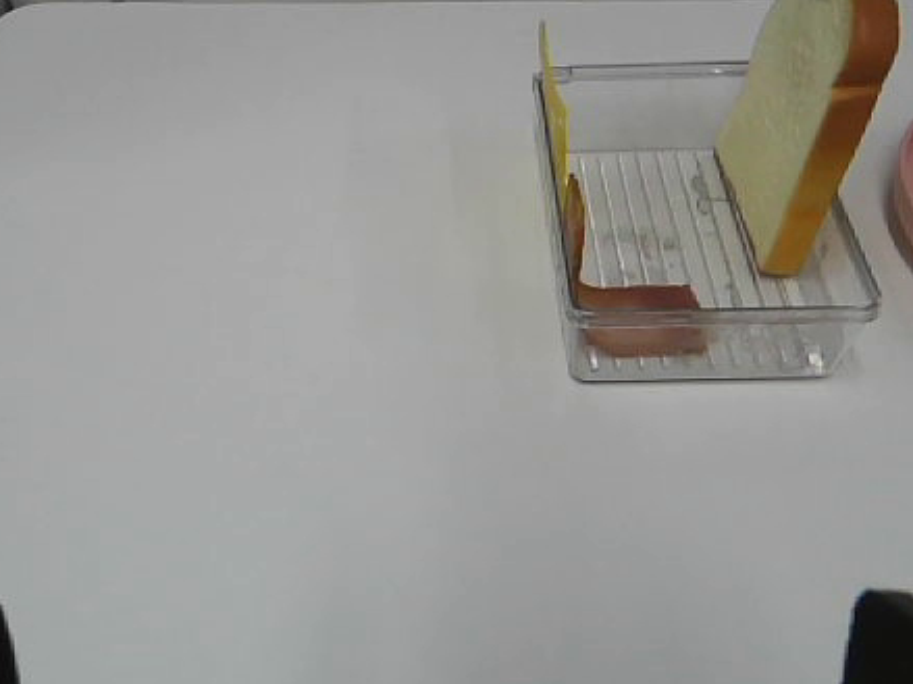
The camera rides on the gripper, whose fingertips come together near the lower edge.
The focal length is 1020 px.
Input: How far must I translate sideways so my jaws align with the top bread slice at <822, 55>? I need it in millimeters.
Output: 178 right
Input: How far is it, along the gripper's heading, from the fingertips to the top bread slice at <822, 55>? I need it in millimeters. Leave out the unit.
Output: 372
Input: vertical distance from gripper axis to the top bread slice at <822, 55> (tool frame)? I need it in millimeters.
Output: 53 up
